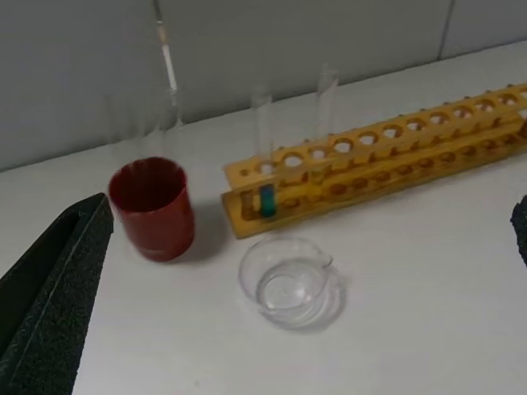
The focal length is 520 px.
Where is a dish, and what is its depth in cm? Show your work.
Location: (290, 281)
Opposite edges: (252, 303), (332, 260)
Apparent span = √((332 − 252)² + (303 − 260)²) = 91 px
Actual span ≈ 9.6 cm
Distance = focal length × actual span ÷ apparent span = 520 × 9.6 ÷ 91 = 54.9 cm
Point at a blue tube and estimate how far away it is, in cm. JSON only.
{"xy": [266, 199], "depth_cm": 57.5}
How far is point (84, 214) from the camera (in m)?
0.111
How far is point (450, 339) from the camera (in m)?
0.496
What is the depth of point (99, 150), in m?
0.679
